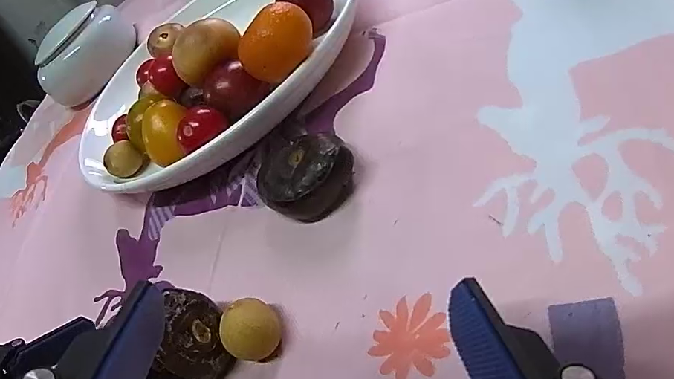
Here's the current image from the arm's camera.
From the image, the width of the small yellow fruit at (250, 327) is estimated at 1.0 in.
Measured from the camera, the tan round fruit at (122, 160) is 11.7 in away.
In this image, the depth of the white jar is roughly 18.3 in.
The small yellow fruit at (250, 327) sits 6.8 in from the camera.
